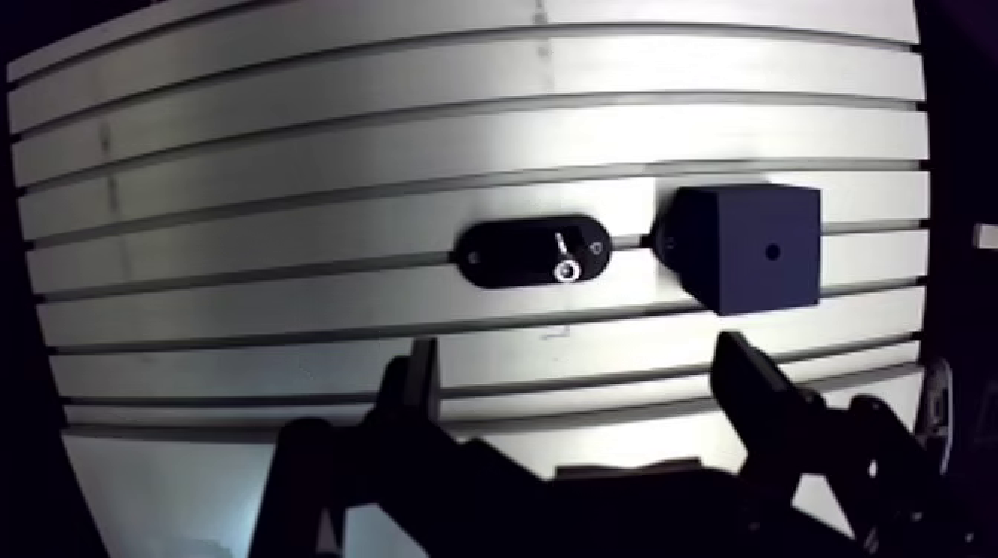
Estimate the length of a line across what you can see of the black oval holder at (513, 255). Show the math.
Physical size: about 4.4 cm
Opposite edges: (528, 218), (534, 284)
Size in pixels = sqrt((534 - 528)^2 + (284 - 218)^2) = 66 px
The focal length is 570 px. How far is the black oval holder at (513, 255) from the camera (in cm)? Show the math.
Distance from the camera = focal length * physical size / size in pixels = 570 * 4.4 / 66 = 38.0 cm
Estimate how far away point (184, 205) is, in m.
0.387
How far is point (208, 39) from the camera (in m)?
0.361
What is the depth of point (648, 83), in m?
0.361
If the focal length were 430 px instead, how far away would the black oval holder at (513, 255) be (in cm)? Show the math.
Distance from the camera = focal length * physical size / size in pixels = 430 * 4.4 / 66 = 28.7 cm
